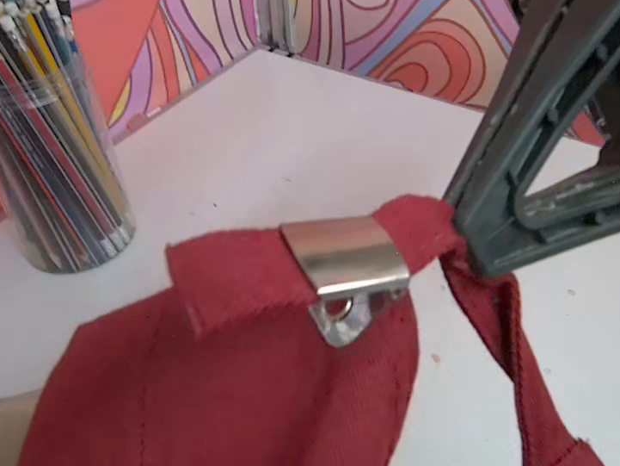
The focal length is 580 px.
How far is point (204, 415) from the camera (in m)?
0.12
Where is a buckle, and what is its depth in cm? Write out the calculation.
Location: (351, 262)
Edges: (333, 219), (370, 322)
Apparent size = sqrt((370 - 333)**2 + (322 - 219)**2) = 109 px
Actual size ~ 1.9 cm
Distance = focal length * actual size / apparent size = 580 * 1.9 / 109 = 10.1 cm
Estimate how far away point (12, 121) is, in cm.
37.4
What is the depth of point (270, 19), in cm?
79.2
